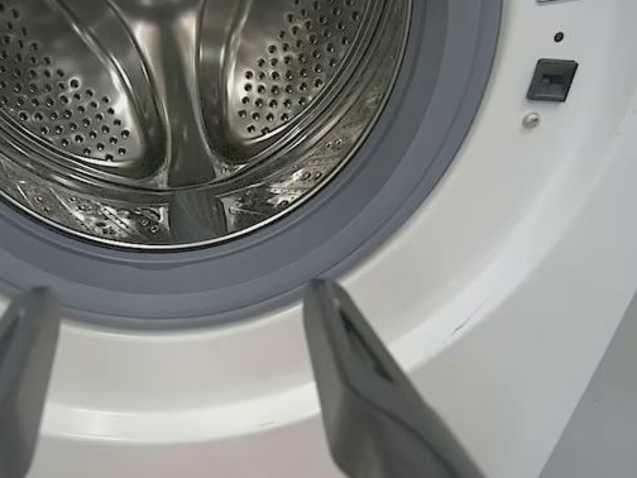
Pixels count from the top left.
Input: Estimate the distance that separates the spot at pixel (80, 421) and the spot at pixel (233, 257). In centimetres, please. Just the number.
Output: 14.4
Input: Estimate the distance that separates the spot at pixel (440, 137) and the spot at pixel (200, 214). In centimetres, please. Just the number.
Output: 15.1
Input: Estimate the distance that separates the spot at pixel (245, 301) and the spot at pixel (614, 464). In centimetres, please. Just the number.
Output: 57.1
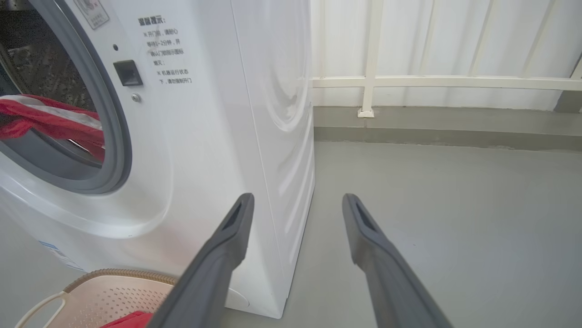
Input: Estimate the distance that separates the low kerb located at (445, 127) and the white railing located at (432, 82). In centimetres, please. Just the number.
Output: 18.9
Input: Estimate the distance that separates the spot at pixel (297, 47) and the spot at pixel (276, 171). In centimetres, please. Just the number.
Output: 21.4
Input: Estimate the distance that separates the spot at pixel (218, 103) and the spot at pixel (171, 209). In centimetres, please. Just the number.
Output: 16.6
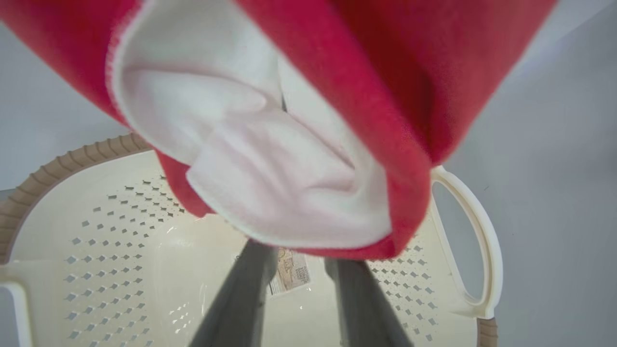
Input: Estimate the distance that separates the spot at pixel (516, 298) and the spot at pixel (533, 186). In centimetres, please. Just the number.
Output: 18.3
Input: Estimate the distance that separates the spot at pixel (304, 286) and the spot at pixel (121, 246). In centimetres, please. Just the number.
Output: 18.4
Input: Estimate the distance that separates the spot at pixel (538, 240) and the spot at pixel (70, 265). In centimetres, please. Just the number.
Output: 55.9
